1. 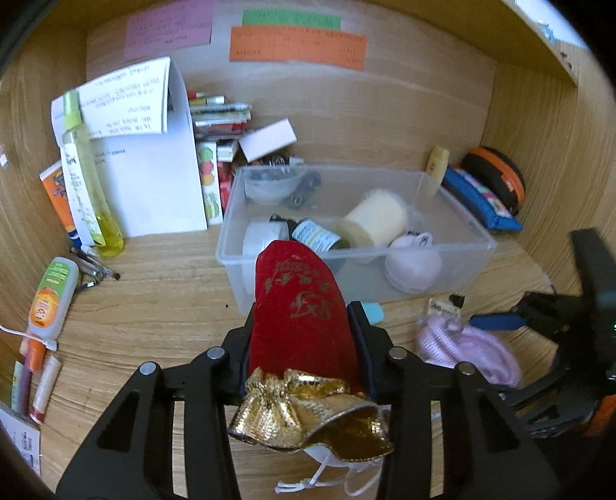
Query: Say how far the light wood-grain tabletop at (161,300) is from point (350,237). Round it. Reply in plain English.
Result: They're about 8in apart.
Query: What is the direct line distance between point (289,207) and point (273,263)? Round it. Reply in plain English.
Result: Approximately 9in.
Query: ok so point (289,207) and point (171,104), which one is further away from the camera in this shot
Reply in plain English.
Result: I think point (289,207).
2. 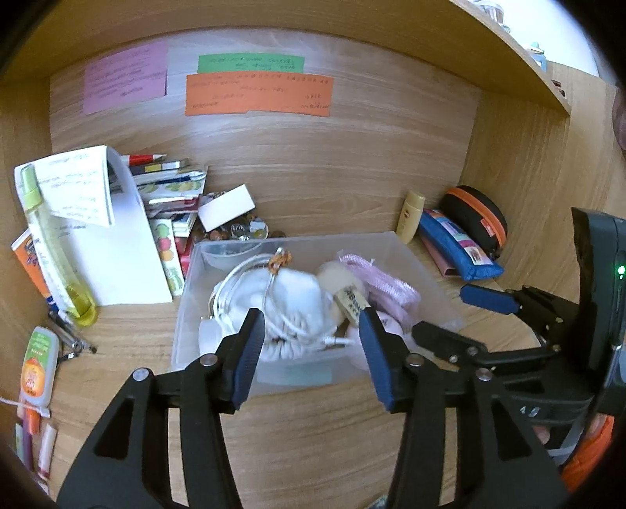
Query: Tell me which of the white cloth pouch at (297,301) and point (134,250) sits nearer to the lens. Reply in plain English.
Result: That would be the white cloth pouch at (297,301).
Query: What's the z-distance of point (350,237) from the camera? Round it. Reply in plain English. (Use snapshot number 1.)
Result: That's 9in.
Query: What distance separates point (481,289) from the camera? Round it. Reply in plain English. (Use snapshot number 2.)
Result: The camera is 7in from point (481,289).
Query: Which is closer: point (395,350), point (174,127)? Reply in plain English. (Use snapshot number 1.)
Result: Point (395,350) is the nearer one.
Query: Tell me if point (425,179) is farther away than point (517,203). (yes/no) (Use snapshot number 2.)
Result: Yes
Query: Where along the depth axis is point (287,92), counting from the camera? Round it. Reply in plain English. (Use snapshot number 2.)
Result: Looks like 11in.
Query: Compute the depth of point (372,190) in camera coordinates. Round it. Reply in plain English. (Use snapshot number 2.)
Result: About 16in.
